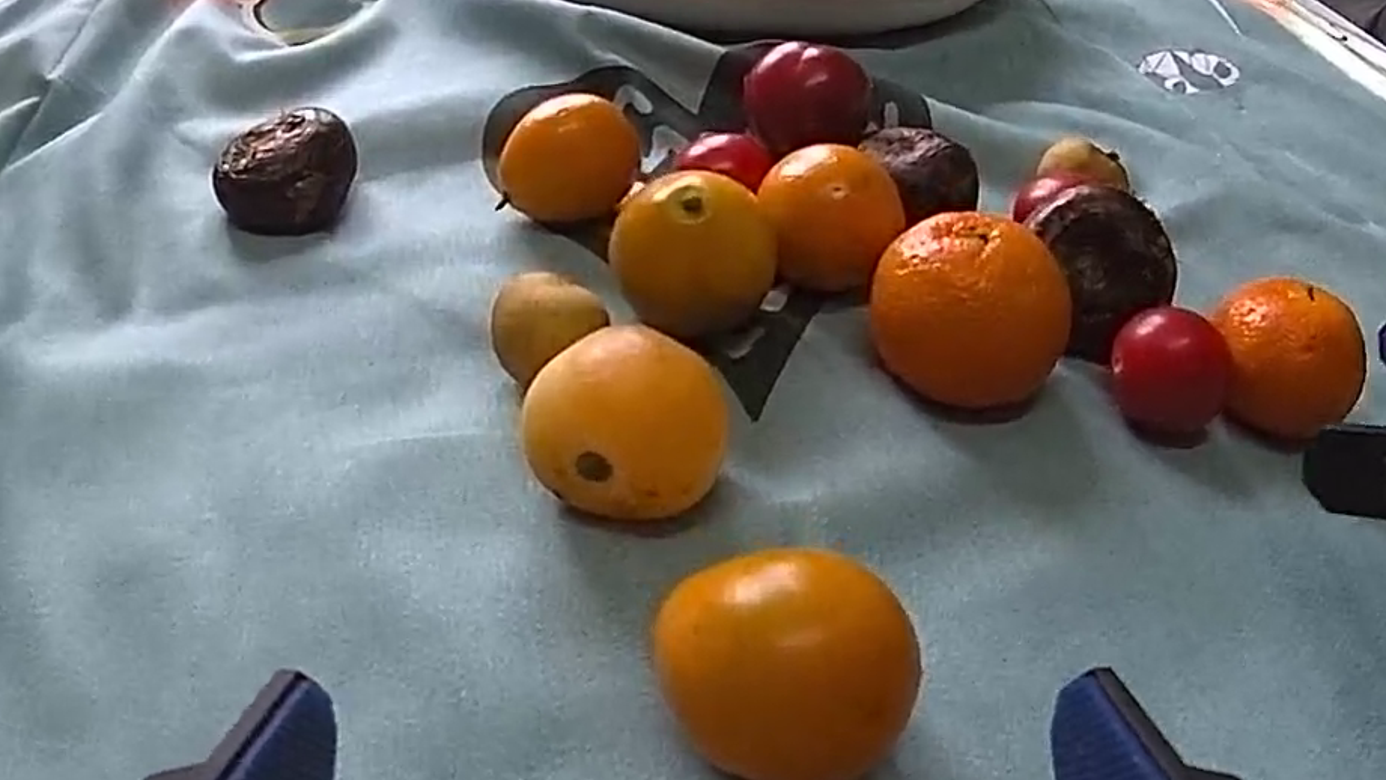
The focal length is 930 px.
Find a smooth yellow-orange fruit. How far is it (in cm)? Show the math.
Location: (786, 660)
Edge pixels: (667, 702), (917, 640)
Span in pixels = √((917 − 667)² + (702 − 640)²) = 258 px
True span ≈ 3.8 cm
Depth = focal length × true span ÷ span in pixels = 930 × 3.8 ÷ 258 = 13.7 cm
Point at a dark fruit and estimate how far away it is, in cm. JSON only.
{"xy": [285, 178], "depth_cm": 23.6}
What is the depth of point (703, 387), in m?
0.17
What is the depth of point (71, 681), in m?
0.14
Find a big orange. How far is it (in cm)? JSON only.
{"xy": [971, 313], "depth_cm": 18.6}
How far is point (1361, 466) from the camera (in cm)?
14.5
